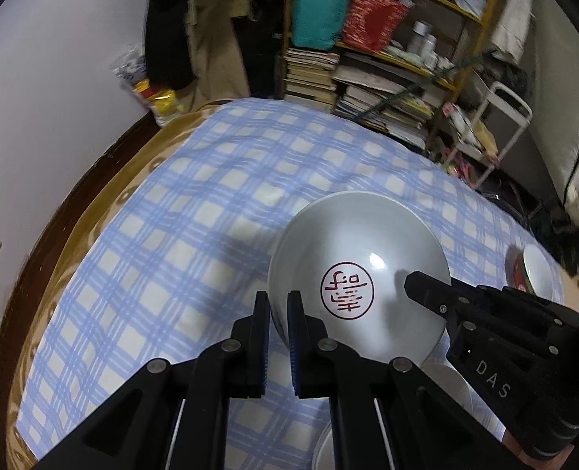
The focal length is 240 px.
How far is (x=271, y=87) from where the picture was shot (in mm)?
917

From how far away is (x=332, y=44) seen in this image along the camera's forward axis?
2.154ft

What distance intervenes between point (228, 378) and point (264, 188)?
0.830 ft

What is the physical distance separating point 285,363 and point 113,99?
3.625ft

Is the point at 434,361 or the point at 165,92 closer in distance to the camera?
the point at 434,361

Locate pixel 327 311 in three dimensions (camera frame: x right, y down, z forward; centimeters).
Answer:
(2.5, 5.1, 15.5)

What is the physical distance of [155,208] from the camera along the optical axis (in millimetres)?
282

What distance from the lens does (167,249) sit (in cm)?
25.1

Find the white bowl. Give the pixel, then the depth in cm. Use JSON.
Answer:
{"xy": [361, 263], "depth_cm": 16.6}

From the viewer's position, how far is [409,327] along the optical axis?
0.459 feet

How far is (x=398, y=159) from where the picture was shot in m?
0.353

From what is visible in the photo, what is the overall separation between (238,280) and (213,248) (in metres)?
0.046

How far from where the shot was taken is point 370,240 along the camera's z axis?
0.536 feet

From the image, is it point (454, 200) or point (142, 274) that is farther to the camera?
point (454, 200)

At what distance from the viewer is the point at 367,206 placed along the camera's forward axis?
0.491ft

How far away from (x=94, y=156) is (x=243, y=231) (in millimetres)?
985

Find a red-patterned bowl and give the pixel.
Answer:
[533, 273]

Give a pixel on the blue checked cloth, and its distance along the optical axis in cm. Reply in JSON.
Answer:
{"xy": [189, 224], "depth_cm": 26.6}

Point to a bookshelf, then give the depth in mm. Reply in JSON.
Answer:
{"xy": [380, 80], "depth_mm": 768}

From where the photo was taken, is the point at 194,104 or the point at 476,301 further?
the point at 194,104

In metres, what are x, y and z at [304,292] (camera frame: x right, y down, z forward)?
(0.010, 0.037, 0.151)
